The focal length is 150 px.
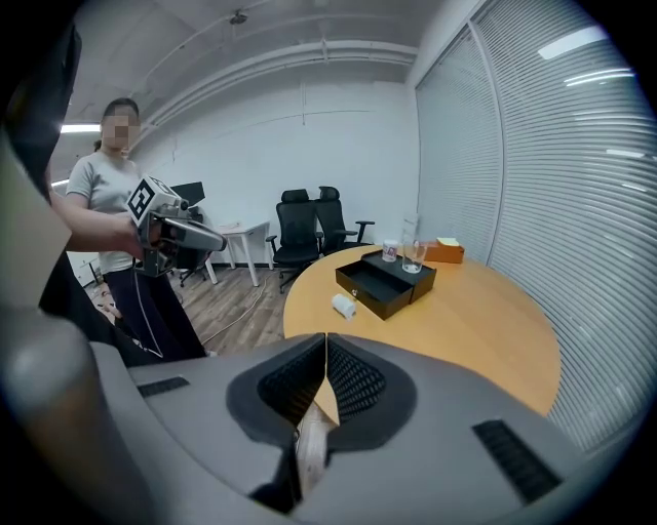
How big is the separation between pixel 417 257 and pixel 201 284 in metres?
2.657

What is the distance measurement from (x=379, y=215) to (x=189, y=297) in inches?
107.54

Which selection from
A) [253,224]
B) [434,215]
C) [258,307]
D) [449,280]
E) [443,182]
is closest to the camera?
[449,280]

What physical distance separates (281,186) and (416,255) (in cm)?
193.9

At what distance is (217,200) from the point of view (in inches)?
78.76

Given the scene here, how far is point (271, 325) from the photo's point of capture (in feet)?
4.191

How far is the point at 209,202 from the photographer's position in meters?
2.019

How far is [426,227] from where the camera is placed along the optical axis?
1.426 m

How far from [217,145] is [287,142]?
45.86 inches

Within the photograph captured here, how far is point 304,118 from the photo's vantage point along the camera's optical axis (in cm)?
154.3

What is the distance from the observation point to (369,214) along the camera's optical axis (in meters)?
1.928

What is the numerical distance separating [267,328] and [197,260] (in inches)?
48.29

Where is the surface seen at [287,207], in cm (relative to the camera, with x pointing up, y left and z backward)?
(64.8, 52.5, -186.1)

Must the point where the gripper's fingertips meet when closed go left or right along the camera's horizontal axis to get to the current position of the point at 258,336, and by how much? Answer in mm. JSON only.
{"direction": "left", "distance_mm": 590}

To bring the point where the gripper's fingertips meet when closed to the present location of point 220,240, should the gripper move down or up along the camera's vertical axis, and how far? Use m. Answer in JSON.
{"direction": "up", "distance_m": 0.083}

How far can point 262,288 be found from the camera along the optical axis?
182.9 centimetres

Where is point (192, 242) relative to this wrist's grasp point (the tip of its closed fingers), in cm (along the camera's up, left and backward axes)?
(7.8, 20.3, -8.4)

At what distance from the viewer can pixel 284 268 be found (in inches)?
91.10

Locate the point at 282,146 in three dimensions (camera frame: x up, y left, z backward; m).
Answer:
(1.456, 0.603, -1.692)

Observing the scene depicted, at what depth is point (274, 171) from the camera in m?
1.820

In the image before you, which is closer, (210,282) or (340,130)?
(340,130)

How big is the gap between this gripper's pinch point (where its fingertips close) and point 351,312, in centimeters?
31.2

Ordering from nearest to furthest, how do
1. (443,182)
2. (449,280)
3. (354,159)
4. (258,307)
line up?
(449,280), (443,182), (258,307), (354,159)

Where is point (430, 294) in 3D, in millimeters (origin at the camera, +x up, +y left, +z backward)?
(-121, -341, -464)

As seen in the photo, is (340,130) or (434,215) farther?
(340,130)

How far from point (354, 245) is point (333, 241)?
0.964 feet

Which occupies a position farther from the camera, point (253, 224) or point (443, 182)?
point (253, 224)
